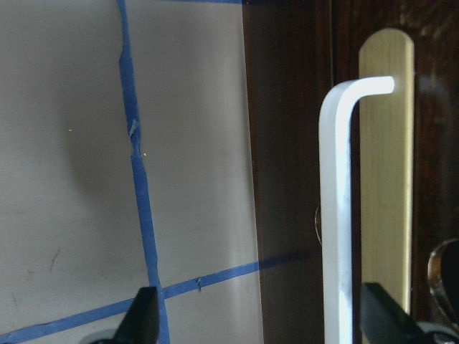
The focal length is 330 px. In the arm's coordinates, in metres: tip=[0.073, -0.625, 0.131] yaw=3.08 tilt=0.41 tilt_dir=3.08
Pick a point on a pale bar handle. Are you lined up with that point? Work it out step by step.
Pale bar handle: pixel (337, 215)
Where the gripper would land: (183, 224)
Error right in the picture ≈ 0.030 m
Error up in the picture ≈ 0.039 m
Picture right, in the arm's axes = (cos(yaw), sin(yaw)) = (cos(3.08), sin(3.08)) = (-0.998, 0.062)
Picture up, in the arm's axes = (-sin(yaw), cos(yaw)) = (-0.062, -0.998)
Move = error right × picture right + error up × picture up = 0.030 × (-0.998, 0.062) + 0.039 × (-0.062, -0.998) = (-0.032, -0.037) m
New position = tip + move = (0.073, -0.625) + (-0.032, -0.037) = (0.041, -0.662) m
Length of the move = √((-0.032)² + (-0.037)²) = 0.049 m
Lined up (within 0.02 m)? 0.049 ≥ 0.02, so no
